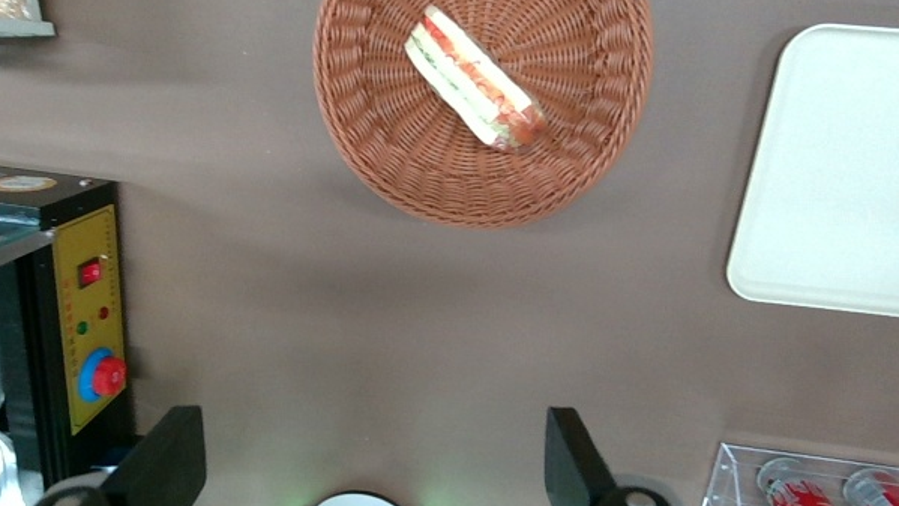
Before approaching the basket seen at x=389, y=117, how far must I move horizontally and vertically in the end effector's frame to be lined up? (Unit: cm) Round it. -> The alignment correction needed for the basket seen at x=389, y=117 in the tool frame is 2 cm to the left and 9 cm up.
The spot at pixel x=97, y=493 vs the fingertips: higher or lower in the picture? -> The spot at pixel x=97, y=493 is lower in the picture.
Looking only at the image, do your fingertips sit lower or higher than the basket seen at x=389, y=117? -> In the image, the fingertips appear lower than the basket seen at x=389, y=117.
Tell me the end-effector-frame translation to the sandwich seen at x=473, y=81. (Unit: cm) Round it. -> Go 5 cm to the right, 12 cm up and 33 cm forward.
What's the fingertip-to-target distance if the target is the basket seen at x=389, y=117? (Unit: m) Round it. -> My estimate: 0.44 m.
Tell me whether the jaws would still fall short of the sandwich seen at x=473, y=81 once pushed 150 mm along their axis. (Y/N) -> Y
